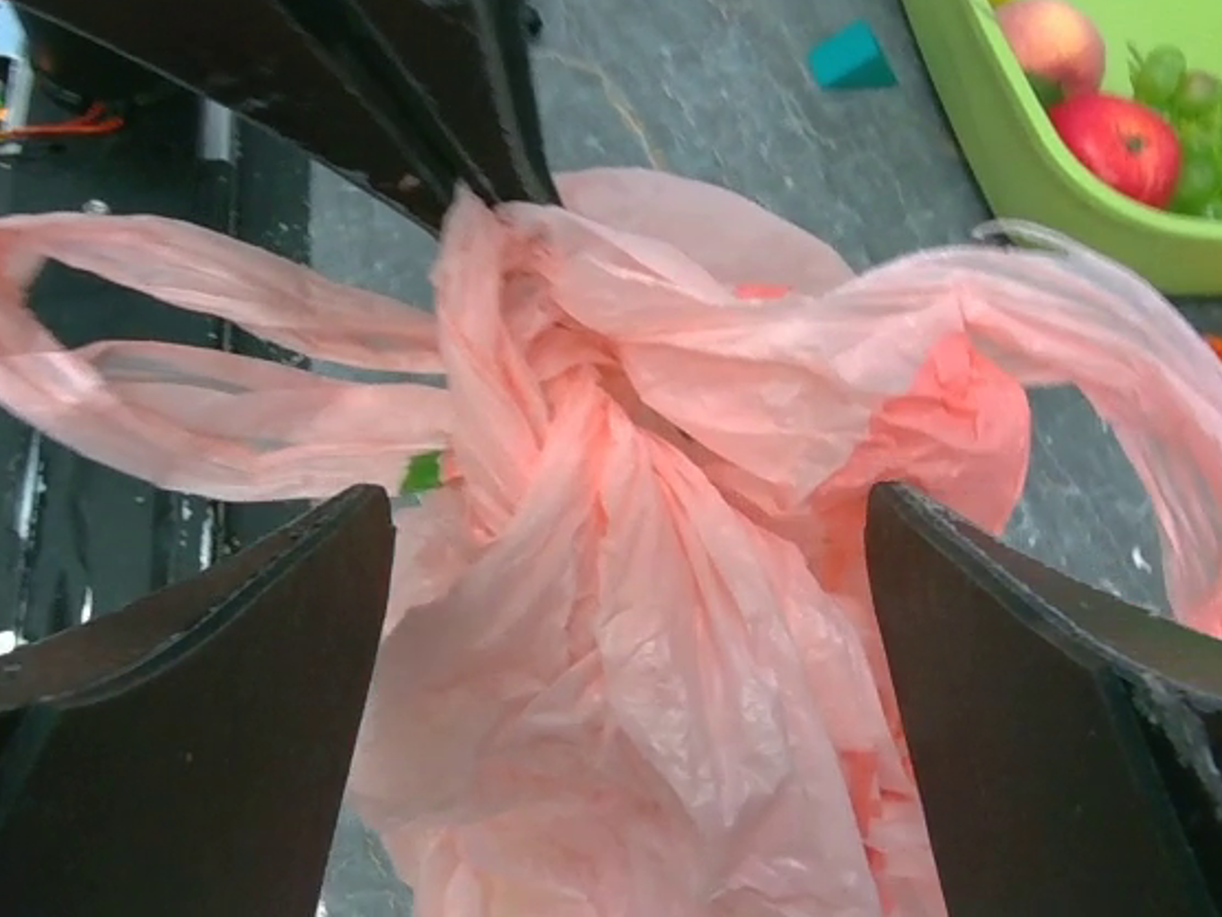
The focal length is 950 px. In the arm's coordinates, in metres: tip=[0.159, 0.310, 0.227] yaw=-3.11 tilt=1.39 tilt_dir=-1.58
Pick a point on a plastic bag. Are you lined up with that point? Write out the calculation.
Plastic bag: pixel (631, 757)
Going straight down, the gripper lands at: (629, 501)
Gap right in the image: about 0.001 m
Gap up in the image: about -0.038 m
Image right, in the arm's axes = (cos(yaw), sin(yaw)) = (cos(-3.11), sin(-3.11)) = (-1.000, -0.032)
Image up, in the arm's axes = (-sin(yaw), cos(yaw)) = (0.032, -1.000)
Move = gap right * image right + gap up * image up = 0.001 * (-1.000, -0.032) + (-0.038) * (0.032, -1.000) = (-0.002, 0.038) m
Goal = tip + move = (0.159, 0.310) + (-0.002, 0.038) = (0.157, 0.348) m
Distance to move = sqrt((-0.002)^2 + 0.038^2) = 0.038 m
Lined up (within 0.02 m)? 0.038 >= 0.02, so no
